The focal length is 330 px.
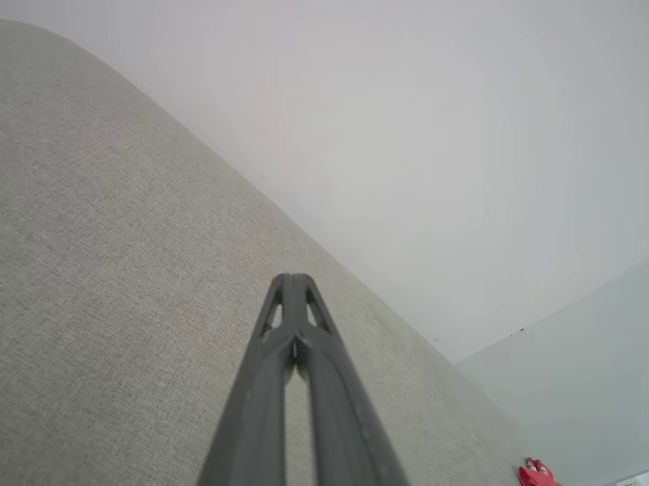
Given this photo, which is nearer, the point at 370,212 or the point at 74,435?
the point at 74,435

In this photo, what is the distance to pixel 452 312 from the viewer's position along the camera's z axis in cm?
79.3

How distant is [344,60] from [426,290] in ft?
1.64

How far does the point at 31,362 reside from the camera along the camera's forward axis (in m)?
0.14

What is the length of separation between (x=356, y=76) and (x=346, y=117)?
0.209 ft

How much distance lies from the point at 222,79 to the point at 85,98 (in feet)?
0.85

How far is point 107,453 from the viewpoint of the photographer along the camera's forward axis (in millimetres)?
149

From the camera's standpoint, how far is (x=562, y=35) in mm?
483

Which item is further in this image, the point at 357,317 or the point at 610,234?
the point at 610,234

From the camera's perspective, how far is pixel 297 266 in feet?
1.22

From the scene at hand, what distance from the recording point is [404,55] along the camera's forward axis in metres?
0.51

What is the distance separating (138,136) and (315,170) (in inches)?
13.14

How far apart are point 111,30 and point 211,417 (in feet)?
1.91

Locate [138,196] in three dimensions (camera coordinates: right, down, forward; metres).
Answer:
(-0.153, -0.039, 0.260)

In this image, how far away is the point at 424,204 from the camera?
64.7cm

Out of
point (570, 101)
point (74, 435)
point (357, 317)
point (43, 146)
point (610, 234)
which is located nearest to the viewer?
point (74, 435)

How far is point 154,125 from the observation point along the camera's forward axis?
362 mm

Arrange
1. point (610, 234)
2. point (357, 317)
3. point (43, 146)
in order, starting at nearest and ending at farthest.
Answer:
point (43, 146) → point (357, 317) → point (610, 234)

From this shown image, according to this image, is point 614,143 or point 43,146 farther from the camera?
point 614,143

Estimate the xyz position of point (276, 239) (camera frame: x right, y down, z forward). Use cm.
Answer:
(-5.5, -0.4, 38.4)

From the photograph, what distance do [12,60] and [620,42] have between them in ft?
2.48

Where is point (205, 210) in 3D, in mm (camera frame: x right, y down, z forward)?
(-115, -31, 315)

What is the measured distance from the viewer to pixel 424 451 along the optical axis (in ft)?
1.06
